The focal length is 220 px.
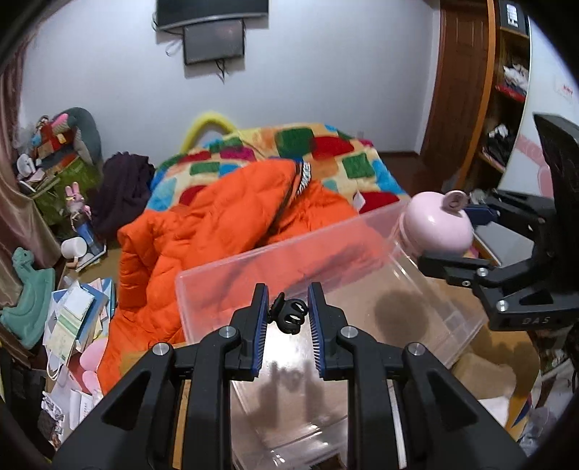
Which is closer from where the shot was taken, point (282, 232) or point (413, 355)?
point (413, 355)

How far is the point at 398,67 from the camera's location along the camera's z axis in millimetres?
1439

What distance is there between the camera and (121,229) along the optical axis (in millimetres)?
305

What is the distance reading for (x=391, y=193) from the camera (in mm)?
645

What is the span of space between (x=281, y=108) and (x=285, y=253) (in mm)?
1642

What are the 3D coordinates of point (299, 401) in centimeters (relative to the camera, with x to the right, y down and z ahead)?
(0.9, 14.9, 15.5)

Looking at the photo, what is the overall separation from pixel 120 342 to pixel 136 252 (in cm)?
19.9

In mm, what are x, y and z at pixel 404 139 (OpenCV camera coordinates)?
(1277, -1051, 2078)

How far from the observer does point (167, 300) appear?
0.789ft

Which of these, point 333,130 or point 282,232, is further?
point 333,130

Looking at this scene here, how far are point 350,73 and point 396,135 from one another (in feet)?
2.970

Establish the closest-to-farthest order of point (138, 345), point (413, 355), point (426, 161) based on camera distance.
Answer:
point (413, 355) < point (138, 345) < point (426, 161)

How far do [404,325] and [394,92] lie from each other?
2.207 meters

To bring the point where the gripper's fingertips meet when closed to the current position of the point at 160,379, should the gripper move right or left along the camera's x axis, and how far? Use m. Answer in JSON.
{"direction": "left", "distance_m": 0.038}

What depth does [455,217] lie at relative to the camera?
0.414ft

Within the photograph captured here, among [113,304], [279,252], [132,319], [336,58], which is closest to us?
[279,252]

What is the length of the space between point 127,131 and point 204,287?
1672 millimetres

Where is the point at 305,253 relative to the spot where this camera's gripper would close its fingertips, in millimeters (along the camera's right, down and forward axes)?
(15, -15, 79)

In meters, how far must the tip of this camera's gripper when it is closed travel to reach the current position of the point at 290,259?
0.076

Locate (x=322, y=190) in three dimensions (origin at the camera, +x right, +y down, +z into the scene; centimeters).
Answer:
(6.0, -7.8, 39.6)

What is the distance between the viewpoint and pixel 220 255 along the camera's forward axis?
0.252 meters

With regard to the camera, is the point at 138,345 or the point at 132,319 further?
the point at 132,319

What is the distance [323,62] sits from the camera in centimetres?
131.9

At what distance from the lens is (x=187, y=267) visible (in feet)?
0.819

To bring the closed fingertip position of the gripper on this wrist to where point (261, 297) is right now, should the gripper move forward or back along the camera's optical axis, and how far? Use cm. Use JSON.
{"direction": "back", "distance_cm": 2.7}

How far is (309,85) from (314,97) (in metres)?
0.120

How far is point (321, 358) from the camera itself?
6.8cm
